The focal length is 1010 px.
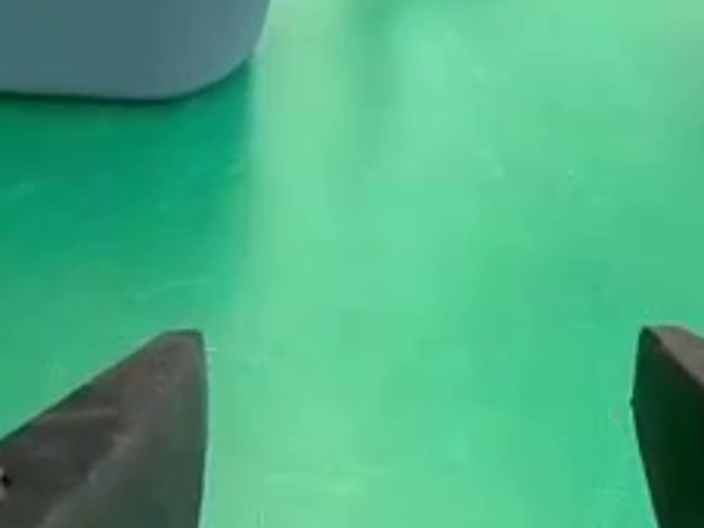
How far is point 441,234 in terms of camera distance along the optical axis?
334 mm

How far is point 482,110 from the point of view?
372 millimetres

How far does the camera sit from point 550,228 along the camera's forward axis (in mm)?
342

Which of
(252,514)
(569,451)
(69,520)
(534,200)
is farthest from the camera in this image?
(534,200)

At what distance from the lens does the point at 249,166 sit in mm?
338

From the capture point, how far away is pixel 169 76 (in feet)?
1.09

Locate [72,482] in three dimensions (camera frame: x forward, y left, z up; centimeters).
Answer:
(7.0, 1.9, -1.5)

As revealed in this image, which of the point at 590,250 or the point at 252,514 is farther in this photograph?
the point at 590,250

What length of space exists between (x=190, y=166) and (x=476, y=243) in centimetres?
9.8

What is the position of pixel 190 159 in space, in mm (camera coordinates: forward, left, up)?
(334, 54, 35)

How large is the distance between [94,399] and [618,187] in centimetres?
30.1

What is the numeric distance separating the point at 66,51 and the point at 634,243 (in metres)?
0.20

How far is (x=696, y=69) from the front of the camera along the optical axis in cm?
40.8

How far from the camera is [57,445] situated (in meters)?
0.08

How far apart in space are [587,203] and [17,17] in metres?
0.20

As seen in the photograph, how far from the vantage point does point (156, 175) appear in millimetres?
328

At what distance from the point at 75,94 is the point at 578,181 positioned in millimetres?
177

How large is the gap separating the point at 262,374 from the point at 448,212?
9.0 cm

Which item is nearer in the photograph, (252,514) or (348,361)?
(252,514)

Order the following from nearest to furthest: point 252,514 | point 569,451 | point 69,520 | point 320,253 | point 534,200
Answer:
point 69,520, point 252,514, point 569,451, point 320,253, point 534,200

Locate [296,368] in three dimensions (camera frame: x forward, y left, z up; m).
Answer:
(0.294, 0.017, -0.030)

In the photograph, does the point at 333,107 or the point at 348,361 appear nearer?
the point at 348,361

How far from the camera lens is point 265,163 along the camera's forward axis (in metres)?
0.34
